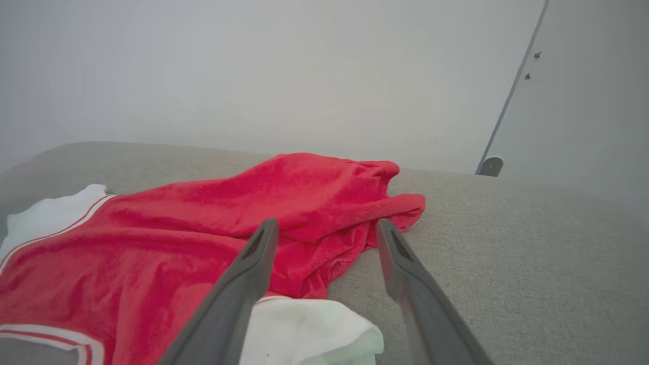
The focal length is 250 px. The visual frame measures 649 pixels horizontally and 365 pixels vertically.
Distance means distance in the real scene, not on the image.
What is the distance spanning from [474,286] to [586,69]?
50.0cm

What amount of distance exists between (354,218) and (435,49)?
387 mm

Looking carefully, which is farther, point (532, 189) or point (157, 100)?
point (157, 100)

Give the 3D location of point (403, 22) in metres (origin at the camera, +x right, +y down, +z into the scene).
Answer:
(0.135, -0.307, 0.422)

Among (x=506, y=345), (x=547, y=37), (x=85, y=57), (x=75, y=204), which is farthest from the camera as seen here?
(x=85, y=57)

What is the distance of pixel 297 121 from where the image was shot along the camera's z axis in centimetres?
56.7

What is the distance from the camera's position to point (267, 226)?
0.343ft

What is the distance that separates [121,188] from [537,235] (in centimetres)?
55.3

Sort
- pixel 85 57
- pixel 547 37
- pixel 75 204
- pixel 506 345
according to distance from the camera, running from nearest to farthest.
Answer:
pixel 506 345 < pixel 75 204 < pixel 547 37 < pixel 85 57

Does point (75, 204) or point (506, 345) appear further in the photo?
point (75, 204)

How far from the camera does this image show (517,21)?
0.40 meters

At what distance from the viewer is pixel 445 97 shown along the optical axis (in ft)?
1.59

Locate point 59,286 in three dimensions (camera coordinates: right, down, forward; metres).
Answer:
(-0.235, 0.075, 0.210)

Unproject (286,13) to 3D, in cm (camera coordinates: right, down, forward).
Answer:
(-6.8, -33.7, 44.2)

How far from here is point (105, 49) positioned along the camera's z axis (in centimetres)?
53.4

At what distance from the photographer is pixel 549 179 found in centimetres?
56.5

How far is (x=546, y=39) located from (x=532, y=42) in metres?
0.02

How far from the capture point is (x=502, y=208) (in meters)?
0.31

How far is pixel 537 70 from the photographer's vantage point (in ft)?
1.44

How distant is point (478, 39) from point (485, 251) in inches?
14.96

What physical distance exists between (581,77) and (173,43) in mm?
794

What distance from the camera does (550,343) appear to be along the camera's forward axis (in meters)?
0.19

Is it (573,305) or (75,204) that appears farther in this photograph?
(75,204)
